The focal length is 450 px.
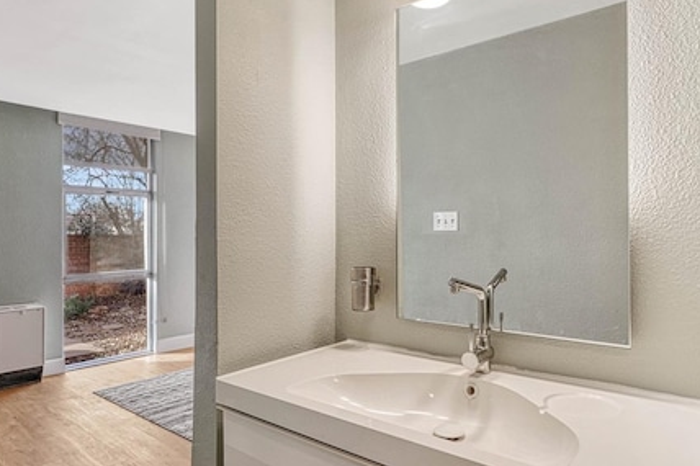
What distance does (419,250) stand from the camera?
142cm

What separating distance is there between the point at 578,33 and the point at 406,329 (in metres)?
0.96

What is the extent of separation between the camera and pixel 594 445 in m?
0.75

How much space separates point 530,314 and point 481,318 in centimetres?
13

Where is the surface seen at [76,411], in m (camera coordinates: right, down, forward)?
(-2.05, 1.35, 3.41)

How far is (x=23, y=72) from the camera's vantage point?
3312mm

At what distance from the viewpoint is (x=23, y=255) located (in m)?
4.23

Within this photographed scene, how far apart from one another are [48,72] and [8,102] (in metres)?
1.18

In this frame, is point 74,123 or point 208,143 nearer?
point 208,143

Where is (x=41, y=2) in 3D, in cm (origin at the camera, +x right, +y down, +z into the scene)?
(-150, -112, 232)

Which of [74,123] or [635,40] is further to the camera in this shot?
[74,123]

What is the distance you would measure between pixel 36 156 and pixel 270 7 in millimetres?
3901

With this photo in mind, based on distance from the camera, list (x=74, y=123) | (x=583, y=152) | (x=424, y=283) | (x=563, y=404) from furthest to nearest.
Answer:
(x=74, y=123)
(x=424, y=283)
(x=583, y=152)
(x=563, y=404)

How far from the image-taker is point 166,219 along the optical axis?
5179 millimetres

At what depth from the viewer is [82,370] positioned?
178 inches

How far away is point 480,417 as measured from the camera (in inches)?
42.5

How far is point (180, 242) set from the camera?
528 centimetres

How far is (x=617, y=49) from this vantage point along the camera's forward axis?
3.51 ft

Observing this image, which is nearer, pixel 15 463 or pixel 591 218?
pixel 591 218

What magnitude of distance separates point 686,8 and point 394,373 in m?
1.09

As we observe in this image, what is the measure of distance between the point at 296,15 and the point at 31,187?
3904mm

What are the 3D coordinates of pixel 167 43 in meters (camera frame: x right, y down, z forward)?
(-1.08, -1.13, 2.80)

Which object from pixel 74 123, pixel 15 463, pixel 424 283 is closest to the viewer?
pixel 424 283
